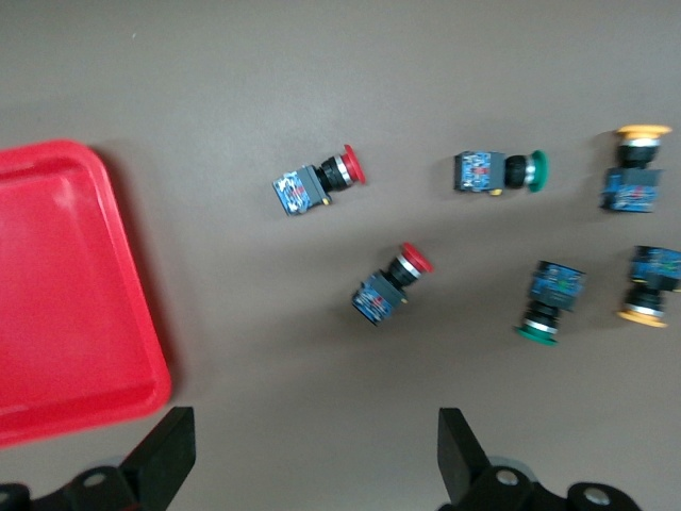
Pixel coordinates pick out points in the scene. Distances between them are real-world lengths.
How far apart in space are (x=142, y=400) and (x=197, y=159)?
0.237m

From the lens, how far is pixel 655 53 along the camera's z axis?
0.381 metres

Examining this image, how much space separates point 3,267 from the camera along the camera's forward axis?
39.2 centimetres

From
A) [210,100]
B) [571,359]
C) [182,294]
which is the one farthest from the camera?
[571,359]

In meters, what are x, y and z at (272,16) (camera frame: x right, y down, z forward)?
(-0.063, -0.217, 0.364)

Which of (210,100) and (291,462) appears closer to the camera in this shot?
(210,100)

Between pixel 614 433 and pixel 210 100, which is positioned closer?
pixel 210 100

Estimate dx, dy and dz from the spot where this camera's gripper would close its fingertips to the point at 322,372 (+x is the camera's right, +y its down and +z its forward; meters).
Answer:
(-0.011, 0.053, 0.259)

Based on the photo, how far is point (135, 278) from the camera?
1.217 ft

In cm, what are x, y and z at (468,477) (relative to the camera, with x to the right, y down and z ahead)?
(3.5, 6.0, 11.4)

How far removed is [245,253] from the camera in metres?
0.400

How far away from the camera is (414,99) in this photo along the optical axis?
1.252ft

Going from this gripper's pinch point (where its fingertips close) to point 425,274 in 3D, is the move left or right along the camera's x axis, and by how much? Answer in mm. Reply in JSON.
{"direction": "right", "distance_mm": 91}

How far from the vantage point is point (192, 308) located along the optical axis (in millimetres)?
406

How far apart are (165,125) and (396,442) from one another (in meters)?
0.393

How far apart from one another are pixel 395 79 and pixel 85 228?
32.3cm

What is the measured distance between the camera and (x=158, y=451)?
12.0cm

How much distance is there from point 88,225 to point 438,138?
0.341 m

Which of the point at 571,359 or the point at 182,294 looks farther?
the point at 571,359

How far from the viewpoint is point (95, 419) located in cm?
39.1

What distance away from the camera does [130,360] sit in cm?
41.2

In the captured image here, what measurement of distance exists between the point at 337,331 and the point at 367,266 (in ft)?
0.239

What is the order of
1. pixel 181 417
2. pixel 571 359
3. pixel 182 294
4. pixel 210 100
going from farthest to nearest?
pixel 571 359, pixel 182 294, pixel 210 100, pixel 181 417

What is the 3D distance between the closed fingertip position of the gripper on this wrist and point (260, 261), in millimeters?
255

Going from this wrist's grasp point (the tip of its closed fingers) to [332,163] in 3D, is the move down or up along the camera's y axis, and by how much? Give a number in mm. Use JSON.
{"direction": "up", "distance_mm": 147}

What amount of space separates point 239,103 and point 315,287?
18.6 centimetres

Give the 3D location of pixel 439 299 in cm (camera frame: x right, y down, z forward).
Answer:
(9.7, 4.0, 41.6)
